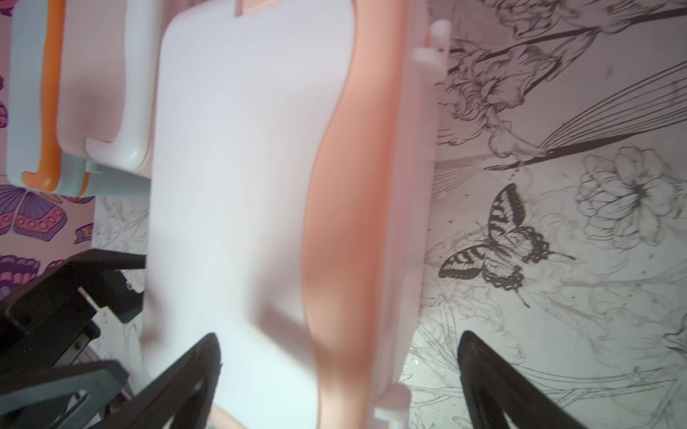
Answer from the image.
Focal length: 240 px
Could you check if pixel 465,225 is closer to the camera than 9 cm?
no

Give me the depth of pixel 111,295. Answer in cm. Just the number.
20.3

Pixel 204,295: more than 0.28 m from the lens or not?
no

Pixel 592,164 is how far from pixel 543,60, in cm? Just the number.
8.2

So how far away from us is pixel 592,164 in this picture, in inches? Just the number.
6.8

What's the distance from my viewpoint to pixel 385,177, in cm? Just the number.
7.8

